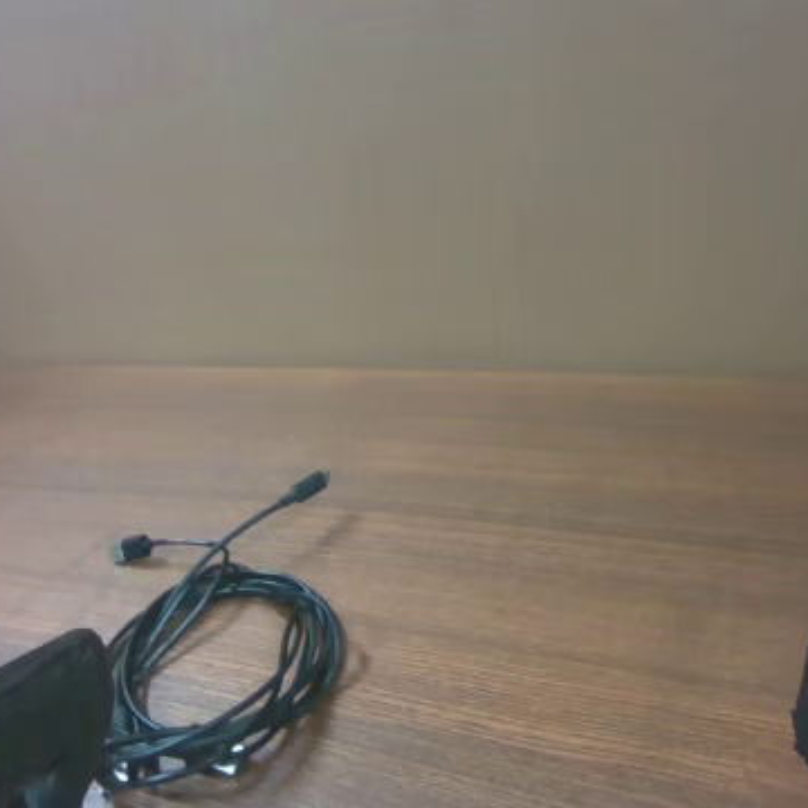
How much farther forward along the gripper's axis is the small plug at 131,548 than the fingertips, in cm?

about 30 centimeters

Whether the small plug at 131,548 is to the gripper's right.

nope

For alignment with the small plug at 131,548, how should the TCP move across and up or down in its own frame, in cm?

21 centimeters to the left, then 20 centimeters down

